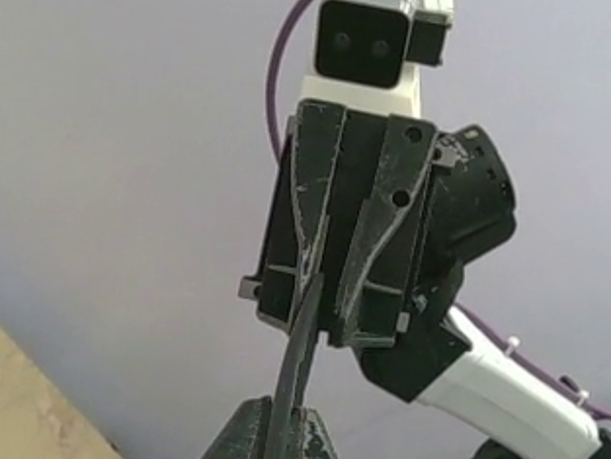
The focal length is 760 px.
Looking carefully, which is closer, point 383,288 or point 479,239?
point 383,288

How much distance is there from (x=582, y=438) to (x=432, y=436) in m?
0.37

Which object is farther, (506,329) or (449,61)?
(506,329)

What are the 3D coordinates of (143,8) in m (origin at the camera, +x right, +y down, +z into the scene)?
(-0.163, -0.222, 0.794)

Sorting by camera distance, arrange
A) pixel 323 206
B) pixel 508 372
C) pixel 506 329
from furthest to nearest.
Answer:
pixel 506 329, pixel 508 372, pixel 323 206

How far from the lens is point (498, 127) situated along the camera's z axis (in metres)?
0.81

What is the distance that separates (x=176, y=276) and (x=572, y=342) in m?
0.46

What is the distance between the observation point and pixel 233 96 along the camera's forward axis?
814 mm

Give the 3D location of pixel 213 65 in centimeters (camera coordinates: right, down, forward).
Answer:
(-9.4, -16.8, 80.7)

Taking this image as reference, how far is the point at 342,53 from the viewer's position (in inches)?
14.37

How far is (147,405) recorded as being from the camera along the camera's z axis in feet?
2.95

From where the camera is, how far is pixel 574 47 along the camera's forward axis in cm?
79.3

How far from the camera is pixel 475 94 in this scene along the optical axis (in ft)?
2.64

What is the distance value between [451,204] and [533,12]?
1.453 feet

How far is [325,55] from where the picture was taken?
14.48 inches

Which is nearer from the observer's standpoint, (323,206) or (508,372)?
(323,206)

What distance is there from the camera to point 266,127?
0.82 m

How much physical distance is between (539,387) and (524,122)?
1.185ft

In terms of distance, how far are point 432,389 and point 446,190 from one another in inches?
5.63

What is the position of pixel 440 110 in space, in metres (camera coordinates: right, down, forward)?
(0.142, -0.124, 0.809)

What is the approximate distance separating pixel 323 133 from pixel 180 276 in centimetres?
55.1

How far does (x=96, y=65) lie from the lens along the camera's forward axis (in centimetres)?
80.7

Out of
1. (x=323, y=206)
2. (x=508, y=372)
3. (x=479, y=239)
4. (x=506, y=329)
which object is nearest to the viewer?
(x=323, y=206)
